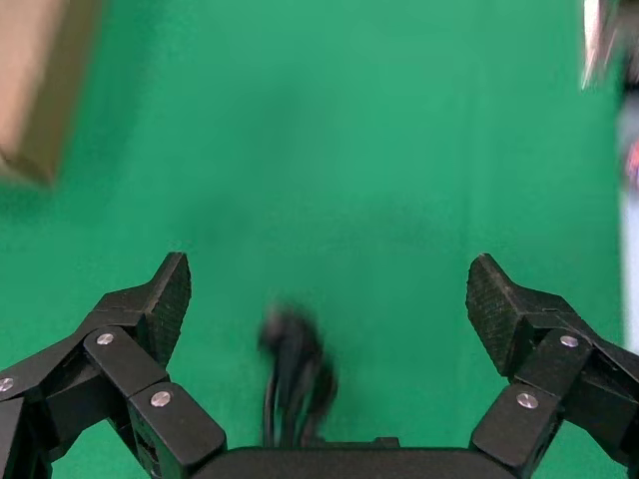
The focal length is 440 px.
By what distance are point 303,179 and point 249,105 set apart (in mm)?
61

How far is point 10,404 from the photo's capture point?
8.2 centimetres

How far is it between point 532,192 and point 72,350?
0.887ft

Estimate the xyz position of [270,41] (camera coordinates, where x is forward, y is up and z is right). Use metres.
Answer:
(0.289, 0.132, -0.033)

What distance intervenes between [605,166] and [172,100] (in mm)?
284

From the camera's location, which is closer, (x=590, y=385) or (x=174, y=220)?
(x=590, y=385)

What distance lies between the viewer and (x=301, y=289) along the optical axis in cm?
26.4

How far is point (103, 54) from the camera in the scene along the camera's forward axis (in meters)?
0.288

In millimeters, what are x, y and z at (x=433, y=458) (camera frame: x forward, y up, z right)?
(70, -35, 18)

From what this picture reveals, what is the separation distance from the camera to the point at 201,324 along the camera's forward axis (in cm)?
25.8

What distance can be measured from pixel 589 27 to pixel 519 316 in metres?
0.273

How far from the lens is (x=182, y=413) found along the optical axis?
80mm

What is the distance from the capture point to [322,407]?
23.4 cm

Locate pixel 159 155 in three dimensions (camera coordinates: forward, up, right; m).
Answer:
(0.273, 0.054, -0.102)

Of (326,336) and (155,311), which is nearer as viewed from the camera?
(155,311)

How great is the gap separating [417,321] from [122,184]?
20.2cm

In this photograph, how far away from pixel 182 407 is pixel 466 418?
0.223 m

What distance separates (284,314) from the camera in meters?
0.230

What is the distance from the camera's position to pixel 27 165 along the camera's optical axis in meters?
0.256

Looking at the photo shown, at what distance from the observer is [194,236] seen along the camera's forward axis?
0.872 ft
